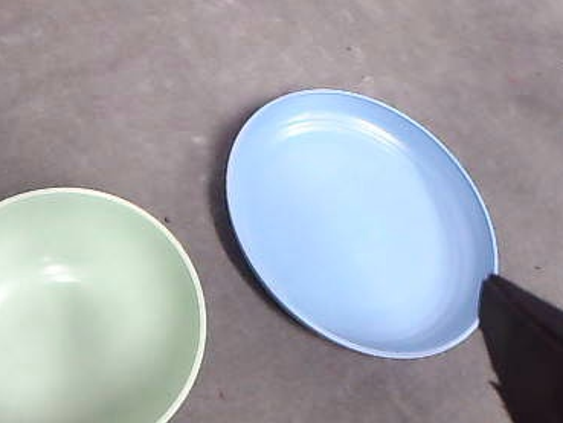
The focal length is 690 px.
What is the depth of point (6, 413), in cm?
33.7
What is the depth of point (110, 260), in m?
0.392
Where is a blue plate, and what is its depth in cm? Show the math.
Position in the image: (362, 222)
Edges: (253, 116), (469, 332)
Size in the image = √((469 − 253)² + (332 − 116)²) = 305 px
Physical size ≈ 19.8 cm
Depth = focal length × physical size / size in the image = 690 × 19.8 / 305 = 44.8 cm
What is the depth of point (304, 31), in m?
0.585
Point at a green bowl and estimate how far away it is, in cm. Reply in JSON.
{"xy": [84, 345], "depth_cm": 37.8}
